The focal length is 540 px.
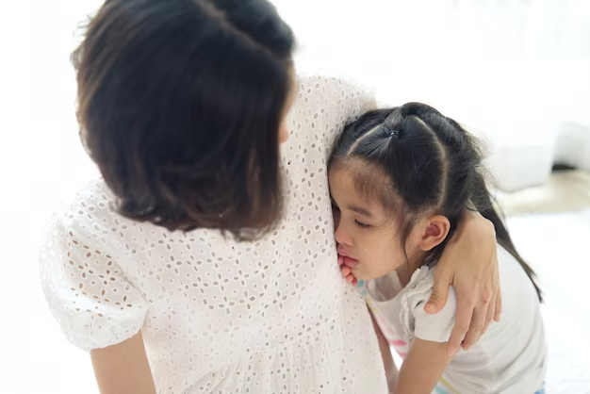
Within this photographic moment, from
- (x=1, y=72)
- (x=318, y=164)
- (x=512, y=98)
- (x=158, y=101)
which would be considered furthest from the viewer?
(x=512, y=98)

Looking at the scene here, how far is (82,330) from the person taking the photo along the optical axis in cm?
51

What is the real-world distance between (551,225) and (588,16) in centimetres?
55

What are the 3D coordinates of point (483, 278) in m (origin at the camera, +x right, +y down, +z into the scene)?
(0.24, 0.11, 0.70)

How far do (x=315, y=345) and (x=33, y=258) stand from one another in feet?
2.28

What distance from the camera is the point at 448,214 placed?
2.33 feet

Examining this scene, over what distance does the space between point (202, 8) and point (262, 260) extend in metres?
0.31

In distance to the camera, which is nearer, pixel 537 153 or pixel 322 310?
pixel 322 310

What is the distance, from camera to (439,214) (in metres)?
0.70

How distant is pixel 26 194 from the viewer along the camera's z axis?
102 cm

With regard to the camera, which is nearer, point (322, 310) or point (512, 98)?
point (322, 310)

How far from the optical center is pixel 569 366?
1062 millimetres

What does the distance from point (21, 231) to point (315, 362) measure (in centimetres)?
71

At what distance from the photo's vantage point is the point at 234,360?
66cm

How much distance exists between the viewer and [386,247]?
0.69m

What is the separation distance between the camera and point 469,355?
816 mm

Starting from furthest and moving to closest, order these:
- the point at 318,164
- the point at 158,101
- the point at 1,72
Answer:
the point at 1,72 → the point at 318,164 → the point at 158,101

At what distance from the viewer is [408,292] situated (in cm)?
74

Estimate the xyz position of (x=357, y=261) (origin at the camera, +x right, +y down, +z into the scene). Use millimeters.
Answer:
(80, 83, 688)

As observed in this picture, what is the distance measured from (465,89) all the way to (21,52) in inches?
40.2

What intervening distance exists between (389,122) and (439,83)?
77 cm

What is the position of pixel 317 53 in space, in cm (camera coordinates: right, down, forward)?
(5, -31, 115)
